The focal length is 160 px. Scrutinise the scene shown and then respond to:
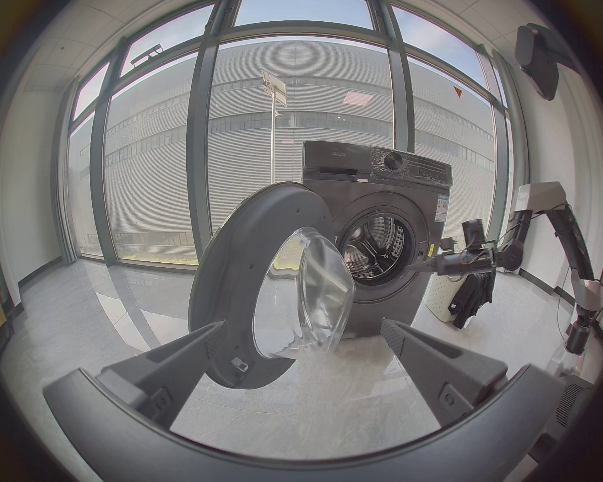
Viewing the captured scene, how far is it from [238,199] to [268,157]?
0.363 meters

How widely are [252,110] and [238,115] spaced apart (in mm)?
99

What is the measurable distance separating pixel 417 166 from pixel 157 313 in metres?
1.498

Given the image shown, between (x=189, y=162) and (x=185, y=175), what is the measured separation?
8.13 inches

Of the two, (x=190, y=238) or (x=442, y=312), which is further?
(x=190, y=238)

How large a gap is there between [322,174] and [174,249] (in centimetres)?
144.1

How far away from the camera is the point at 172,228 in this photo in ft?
3.843

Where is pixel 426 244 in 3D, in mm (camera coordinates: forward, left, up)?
(553, -497, -14)

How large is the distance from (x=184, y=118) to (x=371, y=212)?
1455 millimetres

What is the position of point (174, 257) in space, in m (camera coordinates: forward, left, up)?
(1.260, 1.151, -0.153)

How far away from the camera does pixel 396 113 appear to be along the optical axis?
0.886m

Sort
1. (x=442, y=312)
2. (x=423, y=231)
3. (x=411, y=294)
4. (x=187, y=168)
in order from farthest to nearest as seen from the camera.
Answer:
(x=187, y=168) → (x=442, y=312) → (x=411, y=294) → (x=423, y=231)

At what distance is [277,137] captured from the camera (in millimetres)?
986

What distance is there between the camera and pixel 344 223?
521mm

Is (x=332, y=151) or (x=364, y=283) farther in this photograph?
(x=364, y=283)

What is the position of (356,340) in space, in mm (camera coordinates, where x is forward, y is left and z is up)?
(697, -269, -485)

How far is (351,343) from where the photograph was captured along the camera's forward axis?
0.686 metres

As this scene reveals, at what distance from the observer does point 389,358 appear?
0.580 meters

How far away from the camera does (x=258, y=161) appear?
3.411ft

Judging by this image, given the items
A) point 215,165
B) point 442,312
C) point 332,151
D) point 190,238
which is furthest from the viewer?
point 190,238

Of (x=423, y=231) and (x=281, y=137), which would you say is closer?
(x=423, y=231)

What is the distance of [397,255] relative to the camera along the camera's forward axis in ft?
2.140

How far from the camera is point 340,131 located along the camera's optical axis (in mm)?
970
